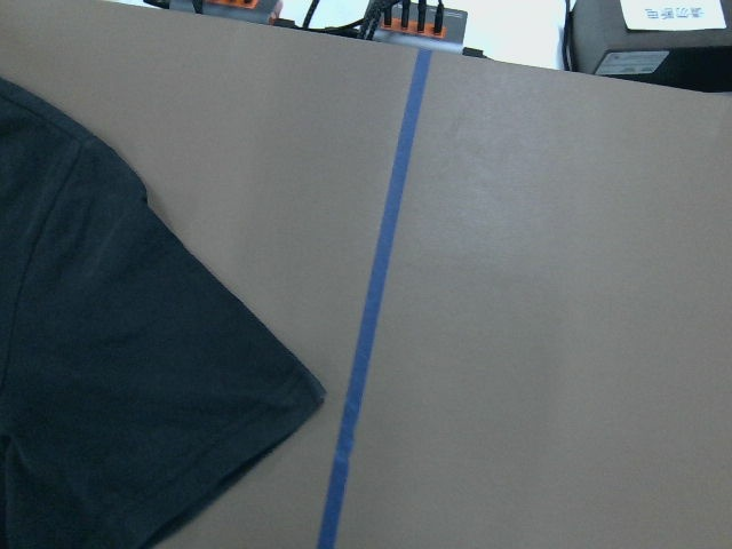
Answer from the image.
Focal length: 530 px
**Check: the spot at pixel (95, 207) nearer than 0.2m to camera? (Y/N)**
N

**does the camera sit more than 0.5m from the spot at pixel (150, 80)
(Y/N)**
N

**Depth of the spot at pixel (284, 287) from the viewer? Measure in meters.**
0.342m

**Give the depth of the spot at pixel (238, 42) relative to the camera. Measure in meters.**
0.387m

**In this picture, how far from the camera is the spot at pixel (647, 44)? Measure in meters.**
0.415m

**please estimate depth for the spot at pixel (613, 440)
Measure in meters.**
0.314m

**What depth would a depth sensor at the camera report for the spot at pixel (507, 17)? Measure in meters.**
0.506m

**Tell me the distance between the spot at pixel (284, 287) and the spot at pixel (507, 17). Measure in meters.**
0.356m

